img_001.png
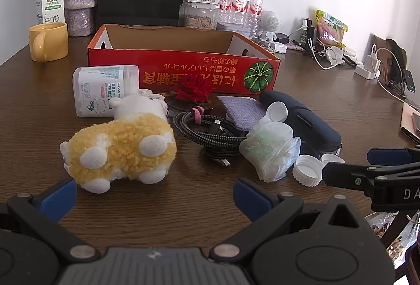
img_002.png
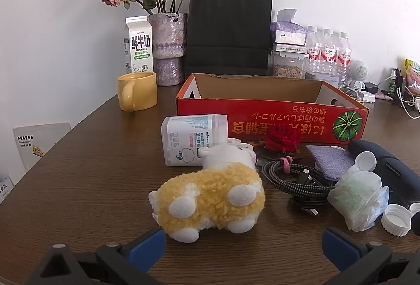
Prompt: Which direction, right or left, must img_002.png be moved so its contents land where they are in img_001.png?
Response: Left.

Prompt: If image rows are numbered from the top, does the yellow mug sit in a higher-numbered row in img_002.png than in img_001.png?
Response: Yes.

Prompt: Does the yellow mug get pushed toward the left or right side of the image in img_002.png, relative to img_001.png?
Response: Right.

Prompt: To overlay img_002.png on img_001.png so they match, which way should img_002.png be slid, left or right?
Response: Left.

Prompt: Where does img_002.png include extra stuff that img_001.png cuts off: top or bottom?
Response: Top.

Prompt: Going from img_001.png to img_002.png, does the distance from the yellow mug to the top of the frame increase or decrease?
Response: Increase.

